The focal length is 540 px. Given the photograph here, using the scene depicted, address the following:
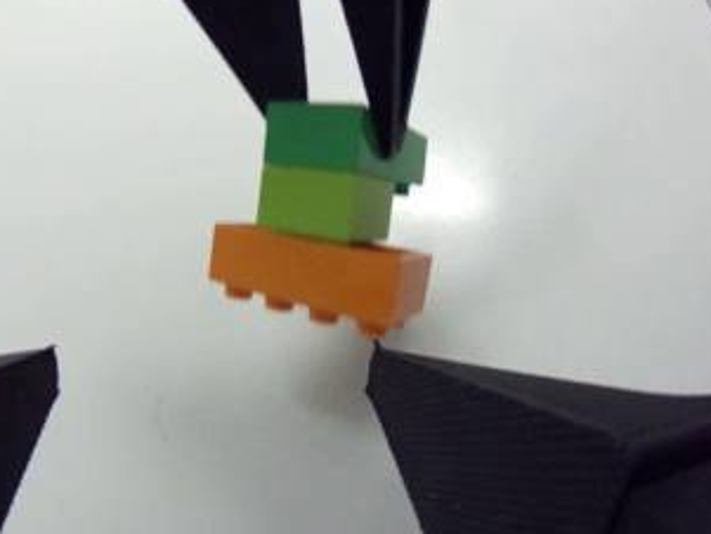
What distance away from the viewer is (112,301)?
24.8cm

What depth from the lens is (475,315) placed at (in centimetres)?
22.8

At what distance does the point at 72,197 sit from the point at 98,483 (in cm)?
17.5

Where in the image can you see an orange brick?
(322, 279)

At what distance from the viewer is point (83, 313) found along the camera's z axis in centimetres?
24.6

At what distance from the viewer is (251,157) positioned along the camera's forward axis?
0.940ft

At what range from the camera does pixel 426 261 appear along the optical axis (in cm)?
16.5

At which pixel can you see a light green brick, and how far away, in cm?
[322, 199], 14.9 cm

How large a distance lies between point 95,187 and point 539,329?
10.00 inches

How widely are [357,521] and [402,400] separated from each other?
0.109 metres

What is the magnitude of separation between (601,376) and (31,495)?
0.254 m

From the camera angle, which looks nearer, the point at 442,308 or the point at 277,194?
the point at 277,194

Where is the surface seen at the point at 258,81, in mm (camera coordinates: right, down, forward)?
(-28, -56, 153)

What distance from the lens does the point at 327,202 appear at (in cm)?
14.8

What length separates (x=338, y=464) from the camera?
0.202m

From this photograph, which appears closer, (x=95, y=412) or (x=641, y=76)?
(x=95, y=412)

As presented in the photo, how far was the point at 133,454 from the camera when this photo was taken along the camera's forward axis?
0.682 ft

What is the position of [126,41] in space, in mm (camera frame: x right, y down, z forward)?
(-173, -178, 366)

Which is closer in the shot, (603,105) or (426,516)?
(426,516)
